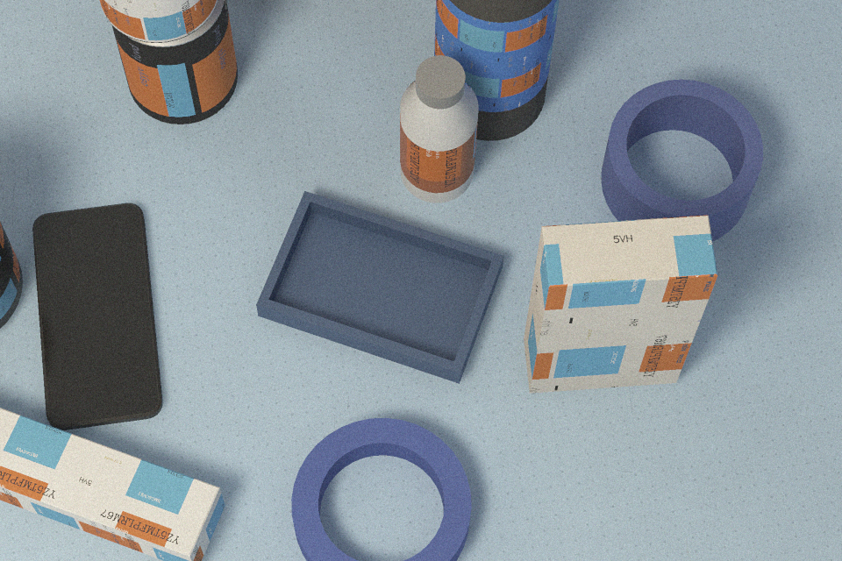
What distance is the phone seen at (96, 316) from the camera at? 118.2 cm.
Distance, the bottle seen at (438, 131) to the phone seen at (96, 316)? 24.8 cm.
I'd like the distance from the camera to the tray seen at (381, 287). 119.7 cm.
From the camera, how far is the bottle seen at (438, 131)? 114.1 cm.
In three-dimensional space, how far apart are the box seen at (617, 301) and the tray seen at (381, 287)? 20.5 cm.
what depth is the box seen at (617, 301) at 104.4 cm.
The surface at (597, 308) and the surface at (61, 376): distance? 34.7 cm.
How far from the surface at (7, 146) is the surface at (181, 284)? 15.6 cm.
